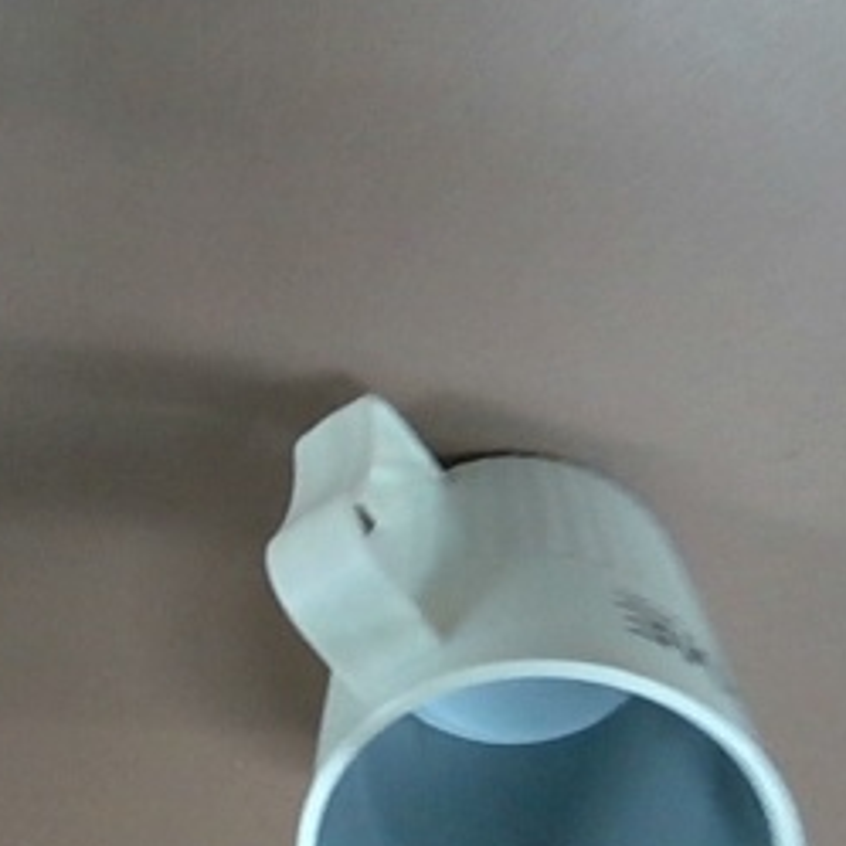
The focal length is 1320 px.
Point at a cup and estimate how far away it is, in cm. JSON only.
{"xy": [545, 772], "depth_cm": 29.4}
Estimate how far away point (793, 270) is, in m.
0.27
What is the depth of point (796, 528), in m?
0.29
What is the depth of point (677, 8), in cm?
24.9
